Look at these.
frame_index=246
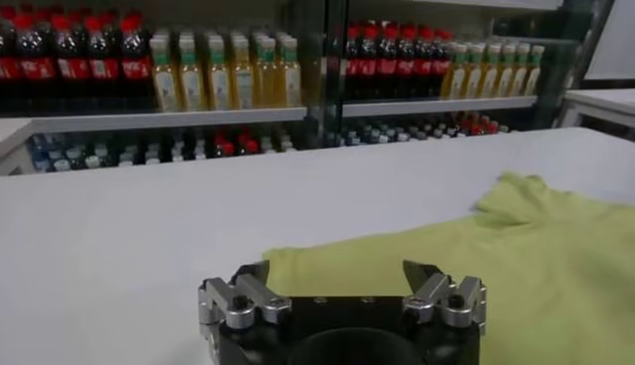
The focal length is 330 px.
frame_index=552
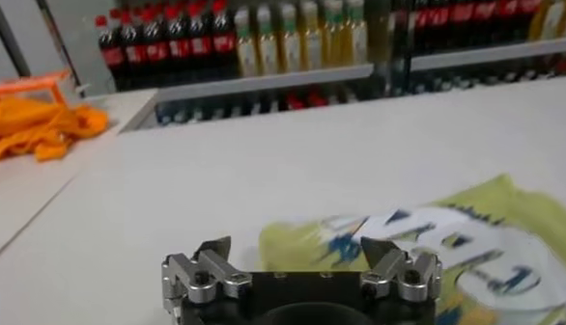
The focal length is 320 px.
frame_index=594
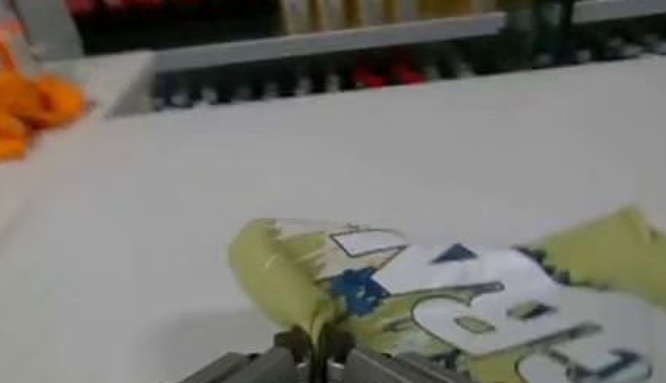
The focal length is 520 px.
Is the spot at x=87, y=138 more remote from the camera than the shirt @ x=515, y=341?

yes

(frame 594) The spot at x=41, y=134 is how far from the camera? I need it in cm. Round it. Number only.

58

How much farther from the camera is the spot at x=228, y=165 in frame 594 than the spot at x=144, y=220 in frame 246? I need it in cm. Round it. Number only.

11

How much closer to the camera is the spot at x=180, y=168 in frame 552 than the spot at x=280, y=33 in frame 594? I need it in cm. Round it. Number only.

62

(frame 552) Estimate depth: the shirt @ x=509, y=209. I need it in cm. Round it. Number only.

29

